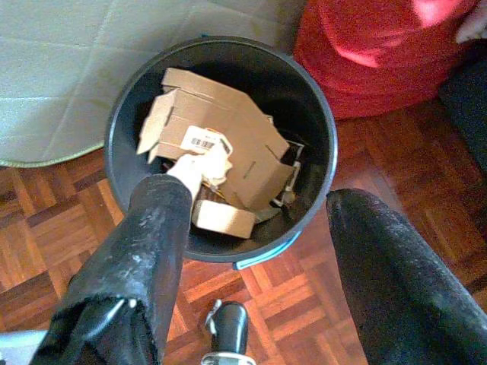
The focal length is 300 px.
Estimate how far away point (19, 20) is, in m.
0.316
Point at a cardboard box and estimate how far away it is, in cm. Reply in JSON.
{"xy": [211, 216], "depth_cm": 43.4}
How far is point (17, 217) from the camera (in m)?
0.644
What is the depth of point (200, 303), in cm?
63.2
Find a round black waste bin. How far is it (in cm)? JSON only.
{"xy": [242, 64], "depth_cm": 42.5}
